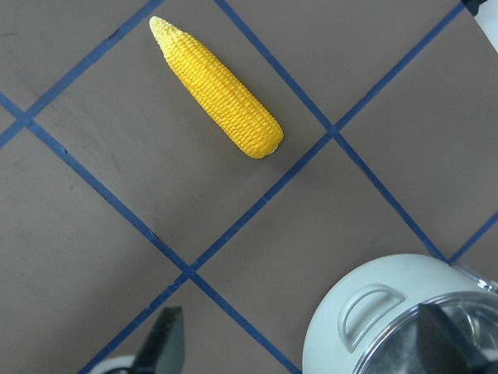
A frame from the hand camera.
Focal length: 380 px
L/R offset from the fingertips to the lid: 23.7 centimetres to the right
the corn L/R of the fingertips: left
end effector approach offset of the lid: 24.4 centimetres
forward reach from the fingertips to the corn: 24.2 centimetres
